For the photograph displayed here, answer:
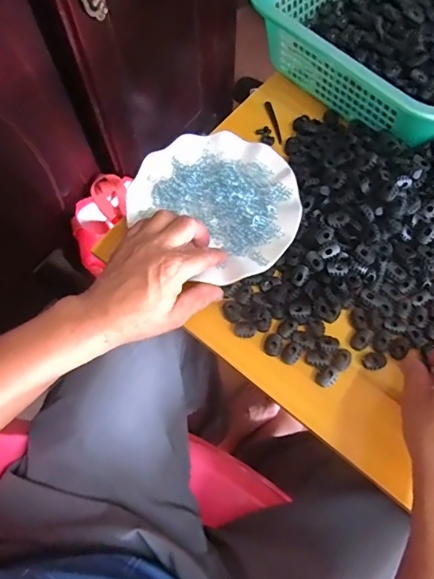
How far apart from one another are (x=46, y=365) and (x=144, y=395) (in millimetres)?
143

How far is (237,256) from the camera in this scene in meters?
0.462

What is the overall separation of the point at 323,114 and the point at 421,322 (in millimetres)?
281

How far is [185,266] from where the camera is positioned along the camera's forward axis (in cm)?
39.4

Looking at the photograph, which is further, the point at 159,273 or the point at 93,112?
the point at 93,112

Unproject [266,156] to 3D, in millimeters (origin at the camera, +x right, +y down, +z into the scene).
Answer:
(55, -150, 499)

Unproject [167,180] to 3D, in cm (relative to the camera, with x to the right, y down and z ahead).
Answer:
(-5.6, -12.3, 49.7)

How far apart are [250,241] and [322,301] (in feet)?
0.318

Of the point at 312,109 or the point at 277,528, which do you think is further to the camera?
the point at 312,109

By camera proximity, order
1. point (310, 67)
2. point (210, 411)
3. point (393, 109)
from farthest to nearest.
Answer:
point (210, 411), point (310, 67), point (393, 109)

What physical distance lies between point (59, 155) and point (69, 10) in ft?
0.795

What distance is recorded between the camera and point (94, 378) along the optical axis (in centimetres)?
48.5

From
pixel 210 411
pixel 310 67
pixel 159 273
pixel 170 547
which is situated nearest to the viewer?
pixel 159 273

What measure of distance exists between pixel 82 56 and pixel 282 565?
67.4cm

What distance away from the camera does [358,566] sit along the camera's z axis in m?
0.417

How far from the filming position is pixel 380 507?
1.402 ft

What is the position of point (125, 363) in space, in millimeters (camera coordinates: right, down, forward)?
(-101, 81, 486)

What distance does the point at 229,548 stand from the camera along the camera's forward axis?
1.536 ft

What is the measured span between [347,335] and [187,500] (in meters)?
0.274

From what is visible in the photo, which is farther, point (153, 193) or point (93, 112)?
point (93, 112)

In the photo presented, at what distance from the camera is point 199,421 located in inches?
28.28

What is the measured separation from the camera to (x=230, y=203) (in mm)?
485

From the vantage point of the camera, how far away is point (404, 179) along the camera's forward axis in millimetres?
451
